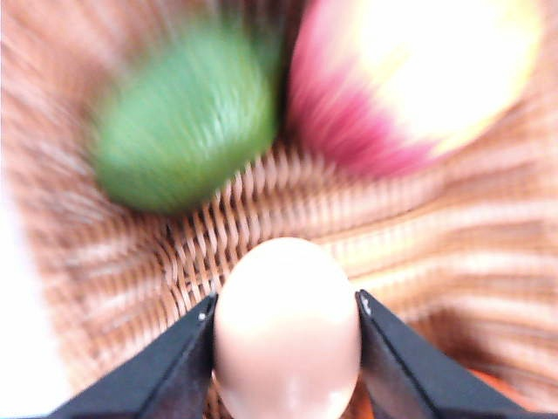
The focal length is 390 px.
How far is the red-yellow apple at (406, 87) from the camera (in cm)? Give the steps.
Physical span ≈ 7.8 cm
Edges: (289, 87), (523, 87)
Span in pixels = 523 - 289 = 234 px
Depth = focal length * physical span / span in pixels = 390 * 7.8 / 234 = 13.0 cm
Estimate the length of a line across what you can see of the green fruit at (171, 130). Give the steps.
Physical span ≈ 9.4 cm
Edges: (105, 191), (281, 33)
Span in pixels = sqrt((281 - 105)^2 + (191 - 33)^2) = 237 px
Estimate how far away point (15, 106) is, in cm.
13.7
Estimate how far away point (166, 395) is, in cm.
8.0
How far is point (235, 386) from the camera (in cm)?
9.7
